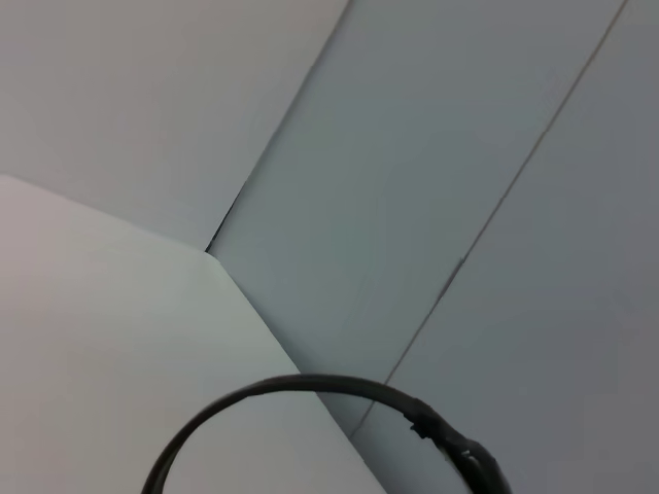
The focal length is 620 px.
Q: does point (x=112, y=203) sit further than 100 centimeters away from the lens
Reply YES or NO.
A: NO
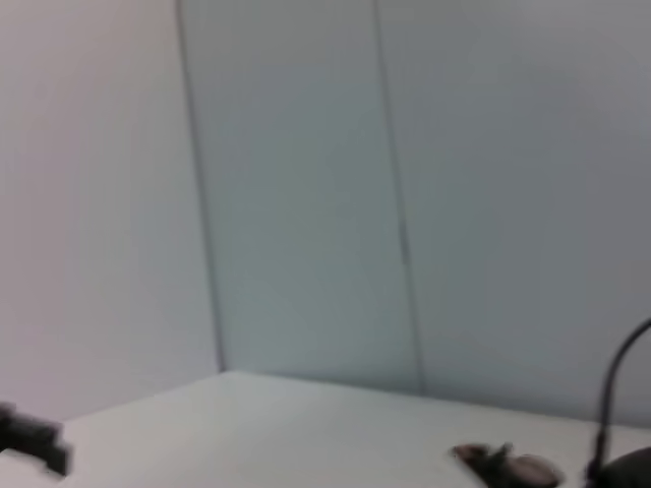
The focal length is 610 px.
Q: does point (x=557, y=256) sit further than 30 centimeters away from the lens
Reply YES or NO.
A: YES
